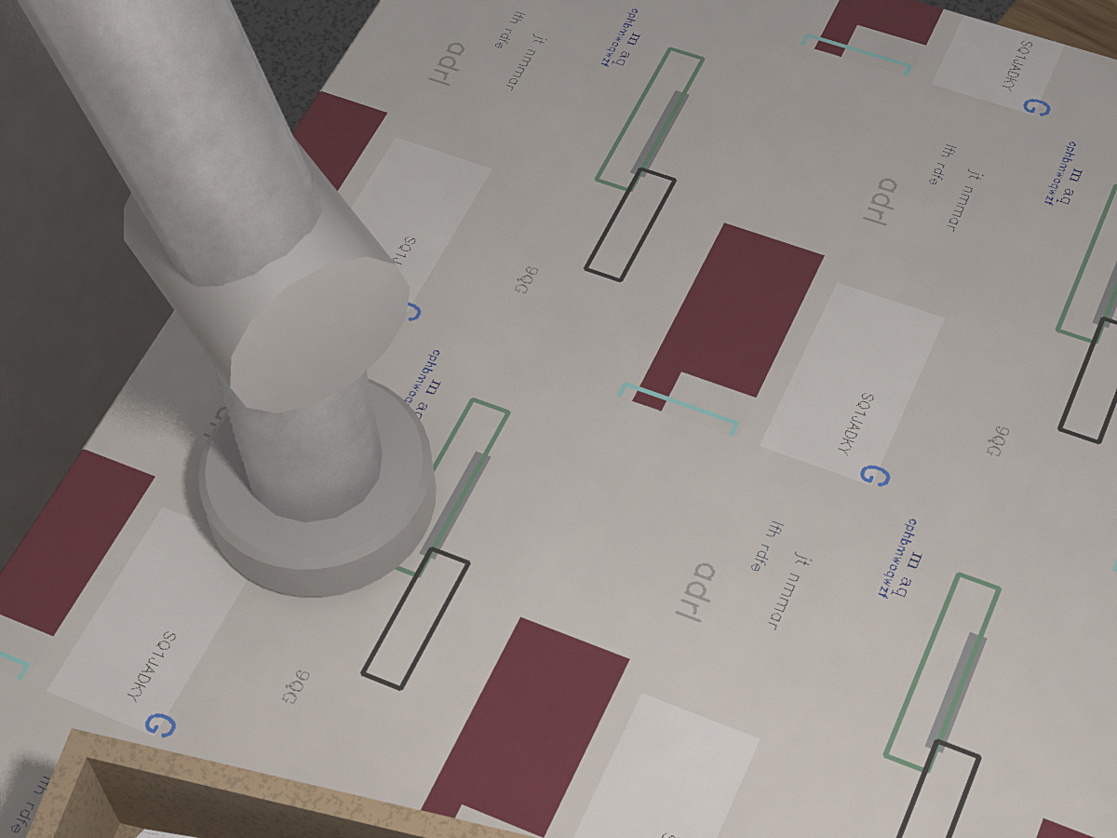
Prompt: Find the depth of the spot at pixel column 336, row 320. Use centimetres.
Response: The spot at pixel column 336, row 320 sits about 94.0 cm away.

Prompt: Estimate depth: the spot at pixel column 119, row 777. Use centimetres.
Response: It's roughly 98.4 cm from the lens.

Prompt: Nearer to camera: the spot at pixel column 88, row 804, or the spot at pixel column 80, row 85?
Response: The spot at pixel column 80, row 85 is in front.

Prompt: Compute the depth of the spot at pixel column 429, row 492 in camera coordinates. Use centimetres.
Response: 110.0 cm.

